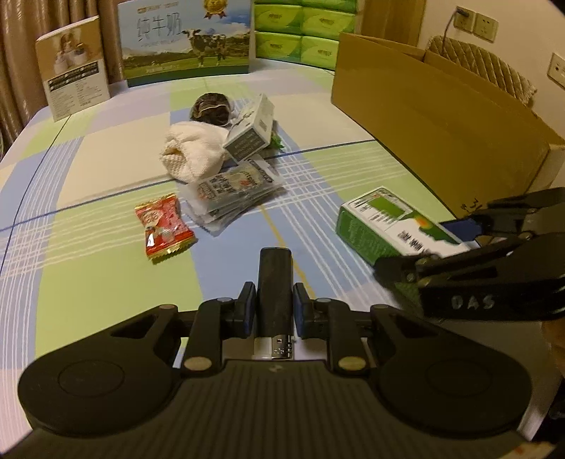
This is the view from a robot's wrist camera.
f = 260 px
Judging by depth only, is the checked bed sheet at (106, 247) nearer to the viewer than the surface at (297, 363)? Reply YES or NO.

NO

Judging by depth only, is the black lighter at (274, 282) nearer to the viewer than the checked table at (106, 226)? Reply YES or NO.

YES

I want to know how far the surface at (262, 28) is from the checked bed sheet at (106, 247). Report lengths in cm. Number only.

63.2

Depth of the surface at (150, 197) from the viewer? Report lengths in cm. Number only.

23.2

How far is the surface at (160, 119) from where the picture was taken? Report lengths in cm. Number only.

34.0

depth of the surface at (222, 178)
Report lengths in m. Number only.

0.222

